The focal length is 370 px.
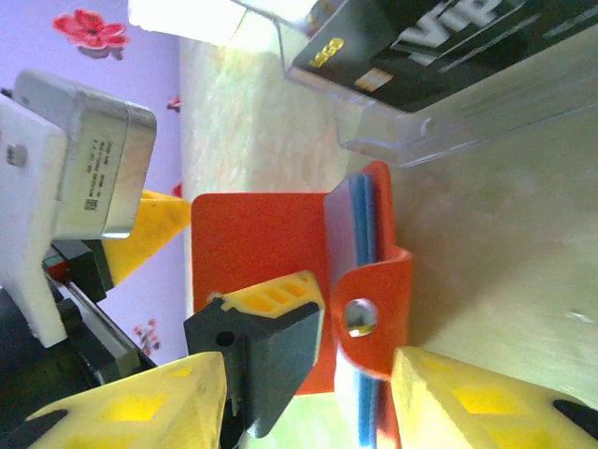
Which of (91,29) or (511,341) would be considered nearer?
(511,341)

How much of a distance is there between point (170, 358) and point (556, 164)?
0.722m

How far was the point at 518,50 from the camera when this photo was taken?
10.0 cm

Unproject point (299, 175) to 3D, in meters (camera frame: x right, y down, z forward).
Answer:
(-0.001, -0.032, 0.236)

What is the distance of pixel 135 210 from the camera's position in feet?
0.374

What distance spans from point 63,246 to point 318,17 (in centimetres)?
12.2

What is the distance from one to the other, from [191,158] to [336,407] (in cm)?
44.8

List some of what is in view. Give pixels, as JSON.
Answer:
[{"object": "clear tray", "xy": [486, 112]}]

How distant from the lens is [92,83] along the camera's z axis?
0.661m

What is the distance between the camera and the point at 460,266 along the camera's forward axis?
0.128m

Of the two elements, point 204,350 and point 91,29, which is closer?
point 204,350

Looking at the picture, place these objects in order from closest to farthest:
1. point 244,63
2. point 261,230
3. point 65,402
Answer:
point 65,402
point 261,230
point 244,63

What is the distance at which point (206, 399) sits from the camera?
79mm

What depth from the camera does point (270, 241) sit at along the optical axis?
178mm

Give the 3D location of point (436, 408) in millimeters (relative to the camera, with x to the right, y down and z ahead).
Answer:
(24, 33, 64)

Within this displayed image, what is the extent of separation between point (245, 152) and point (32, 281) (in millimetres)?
245

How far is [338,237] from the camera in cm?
16.0

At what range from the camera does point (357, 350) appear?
102 mm
